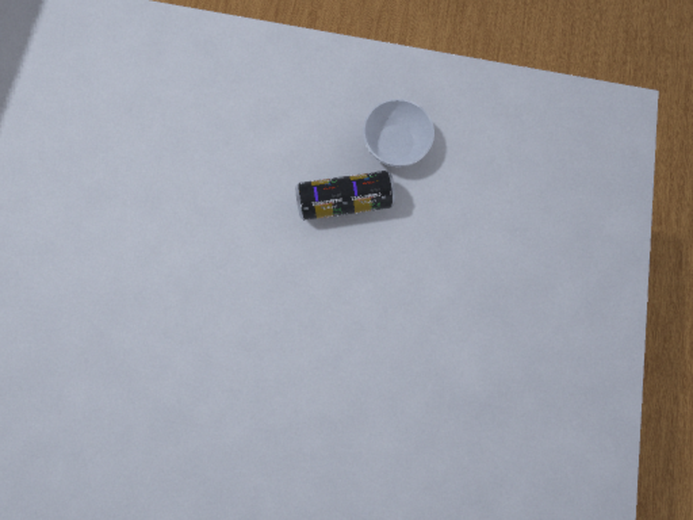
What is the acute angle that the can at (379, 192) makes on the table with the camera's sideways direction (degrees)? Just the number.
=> 9
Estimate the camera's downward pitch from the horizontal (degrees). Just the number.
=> 81
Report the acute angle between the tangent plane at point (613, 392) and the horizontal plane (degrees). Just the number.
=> 0
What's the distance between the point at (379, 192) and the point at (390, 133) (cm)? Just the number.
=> 12.3
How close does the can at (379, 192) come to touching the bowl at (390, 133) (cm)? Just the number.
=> 1.0
